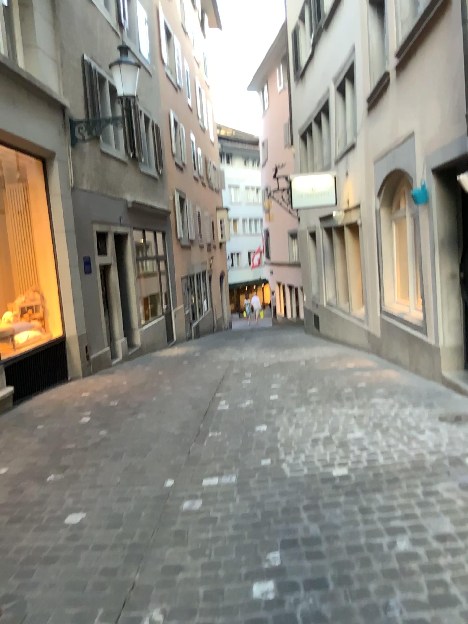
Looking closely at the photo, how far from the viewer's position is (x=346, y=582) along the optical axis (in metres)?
2.17

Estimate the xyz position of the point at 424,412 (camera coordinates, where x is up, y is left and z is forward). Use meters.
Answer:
(-0.92, -1.65, 4.45)

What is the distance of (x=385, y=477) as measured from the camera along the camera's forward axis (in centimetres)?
318

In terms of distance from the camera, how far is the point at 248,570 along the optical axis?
234 centimetres

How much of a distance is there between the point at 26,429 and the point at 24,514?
6.80ft

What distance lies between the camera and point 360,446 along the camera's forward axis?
3.78 m

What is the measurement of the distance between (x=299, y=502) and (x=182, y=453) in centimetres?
135

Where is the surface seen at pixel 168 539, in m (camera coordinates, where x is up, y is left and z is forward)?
(-1.23, 0.34, 2.70)

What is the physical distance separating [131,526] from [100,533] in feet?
0.57

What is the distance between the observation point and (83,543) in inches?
106

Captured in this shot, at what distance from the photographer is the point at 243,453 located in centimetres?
393

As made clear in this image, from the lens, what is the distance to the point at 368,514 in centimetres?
274

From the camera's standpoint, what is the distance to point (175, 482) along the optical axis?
11.4ft

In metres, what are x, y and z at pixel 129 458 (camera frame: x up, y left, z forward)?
(-1.20, 0.81, 4.02)

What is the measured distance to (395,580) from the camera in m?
2.16
